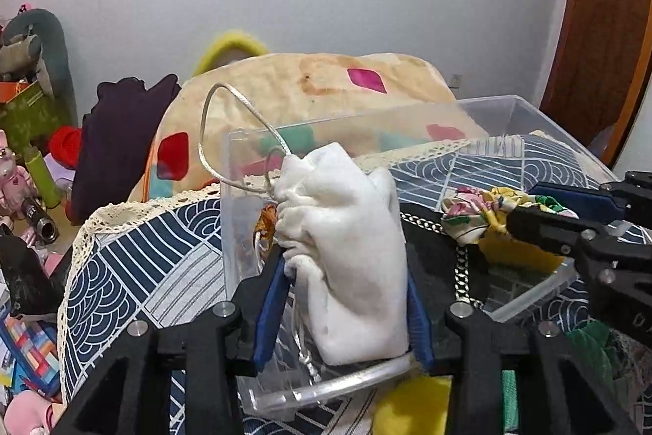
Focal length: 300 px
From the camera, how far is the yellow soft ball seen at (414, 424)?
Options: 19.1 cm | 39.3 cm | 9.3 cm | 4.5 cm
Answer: 9.3 cm
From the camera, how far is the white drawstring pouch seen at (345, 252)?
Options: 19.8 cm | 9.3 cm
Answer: 9.3 cm
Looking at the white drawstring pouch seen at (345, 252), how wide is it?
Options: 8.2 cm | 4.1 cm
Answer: 4.1 cm
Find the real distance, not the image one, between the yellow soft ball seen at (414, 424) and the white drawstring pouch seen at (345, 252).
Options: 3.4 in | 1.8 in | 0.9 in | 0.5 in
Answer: 3.4 in
